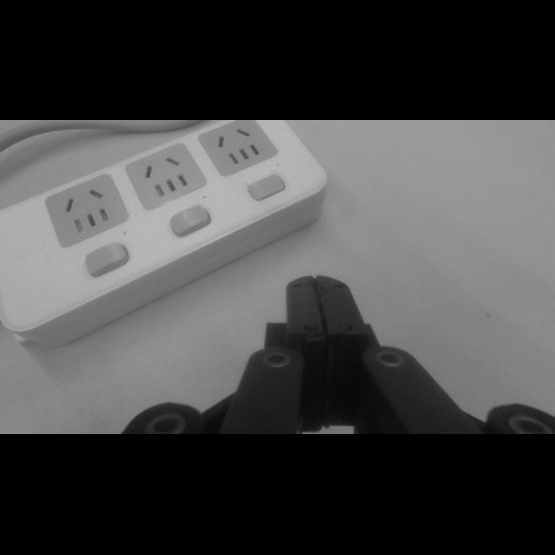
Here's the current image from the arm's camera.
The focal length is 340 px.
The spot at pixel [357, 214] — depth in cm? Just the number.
20.2
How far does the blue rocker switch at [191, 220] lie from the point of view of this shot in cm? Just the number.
16.4
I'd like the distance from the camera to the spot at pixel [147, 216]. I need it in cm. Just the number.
16.8
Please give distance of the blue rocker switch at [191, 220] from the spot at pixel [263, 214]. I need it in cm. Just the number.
3.5
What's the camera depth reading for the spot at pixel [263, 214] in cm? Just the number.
16.9
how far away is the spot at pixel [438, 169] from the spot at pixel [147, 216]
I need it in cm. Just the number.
17.8
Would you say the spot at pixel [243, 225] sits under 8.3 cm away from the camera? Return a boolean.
False
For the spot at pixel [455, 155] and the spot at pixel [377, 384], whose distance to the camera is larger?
spot at pixel [455, 155]
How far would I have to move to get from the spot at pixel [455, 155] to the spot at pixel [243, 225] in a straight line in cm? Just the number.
15.4
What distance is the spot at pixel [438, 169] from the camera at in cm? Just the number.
21.6
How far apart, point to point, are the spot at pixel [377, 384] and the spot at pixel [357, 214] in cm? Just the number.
15.2
